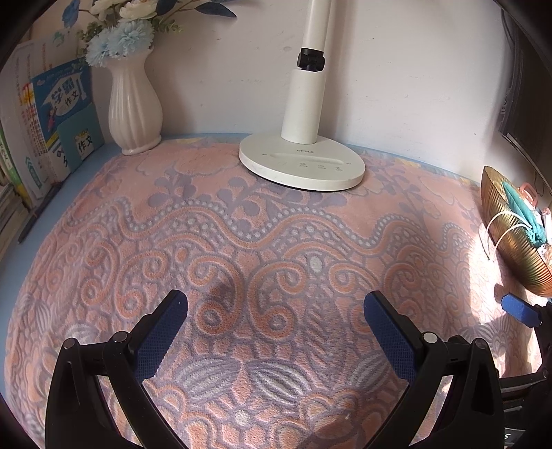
depth offset the white ribbed vase at (134, 106) relative to the bench at (276, 242): 0.055 metres
pixel (307, 147)/pixel (117, 246) closer to camera: pixel (117, 246)
depth gap the white lamp at (304, 163) vs pixel (266, 231): 0.049 metres
pixel (280, 177) distance from viewpoint: 0.202 metres
pixel (364, 165) depth: 0.238 metres
pixel (328, 145) vs pixel (335, 259) depth delta: 0.114 metres
d(the white lamp at (304, 163), the bench at (276, 242)): 0.104 metres
